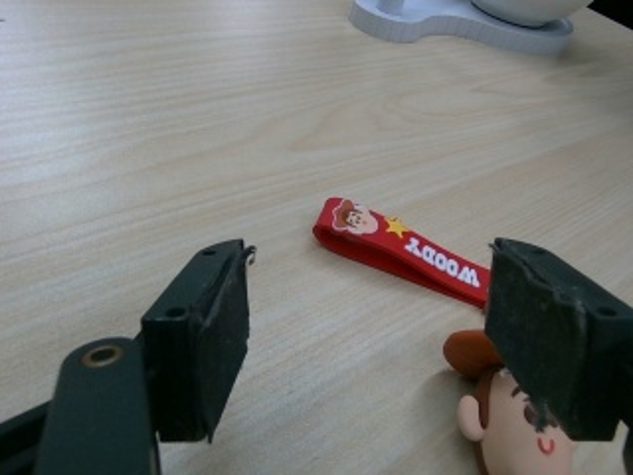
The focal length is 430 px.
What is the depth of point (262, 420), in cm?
11.7
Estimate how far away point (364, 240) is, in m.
0.15
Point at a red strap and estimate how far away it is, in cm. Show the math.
Position in the image: (370, 238)
Endpoints: (395, 274), (412, 232)
Apparent size = sqrt((412 - 395)^2 + (274 - 232)^2) = 45 px
True size: about 1.7 cm
Distance from the camera = focal length * true size / apparent size = 430 * 1.7 / 45 = 16.2 cm
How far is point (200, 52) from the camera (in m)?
0.25
